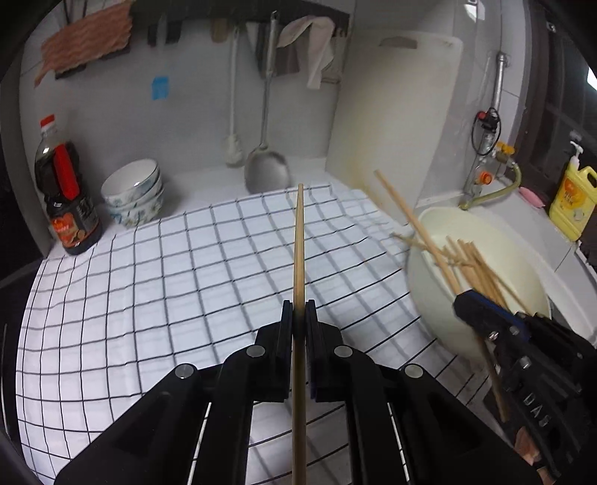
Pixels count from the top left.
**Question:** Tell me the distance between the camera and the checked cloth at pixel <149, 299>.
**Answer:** The checked cloth at pixel <149, 299> sits about 25.1 centimetres away.

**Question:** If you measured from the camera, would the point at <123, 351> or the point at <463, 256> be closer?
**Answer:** The closer one is the point at <123, 351>.

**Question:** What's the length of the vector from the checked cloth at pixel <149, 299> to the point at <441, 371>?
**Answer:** Roughly 38.3 centimetres in a straight line.

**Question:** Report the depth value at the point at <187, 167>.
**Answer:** 42.3 centimetres, roughly.

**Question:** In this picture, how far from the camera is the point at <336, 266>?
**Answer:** 33.2 centimetres, roughly.

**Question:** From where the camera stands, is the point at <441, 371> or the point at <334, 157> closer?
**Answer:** It looks like the point at <441, 371> is nearer.

